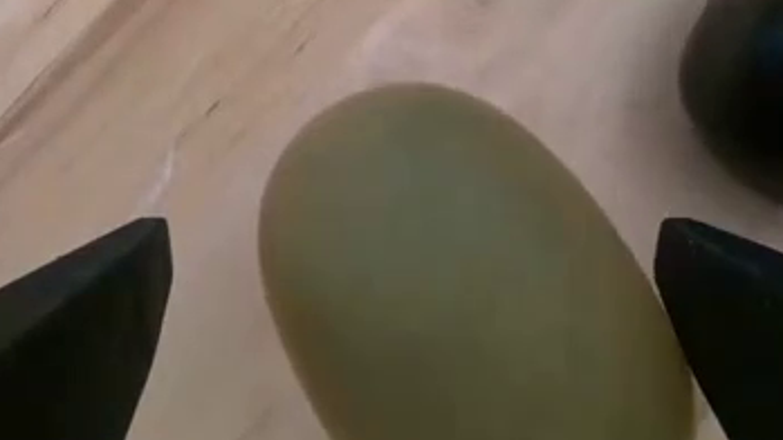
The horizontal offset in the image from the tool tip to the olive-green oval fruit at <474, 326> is 0.6 centimetres right.
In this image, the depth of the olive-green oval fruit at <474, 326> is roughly 9.5 centimetres.
